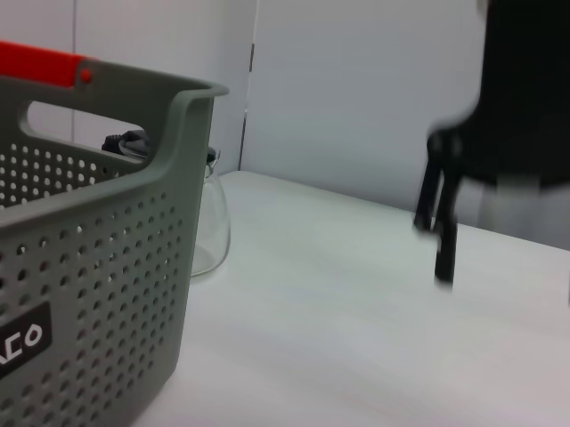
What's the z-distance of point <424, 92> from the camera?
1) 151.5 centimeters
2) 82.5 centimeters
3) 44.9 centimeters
2)
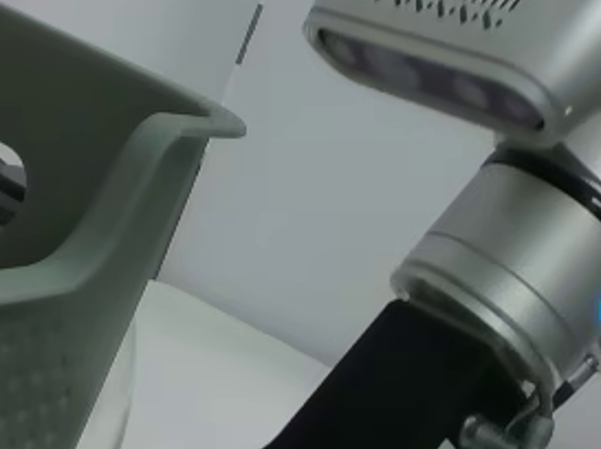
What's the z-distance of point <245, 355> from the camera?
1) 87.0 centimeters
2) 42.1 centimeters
1)
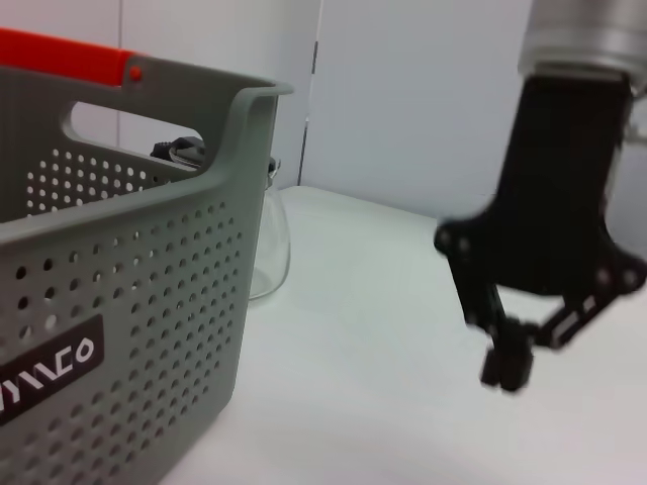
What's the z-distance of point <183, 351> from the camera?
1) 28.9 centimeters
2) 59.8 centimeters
1)
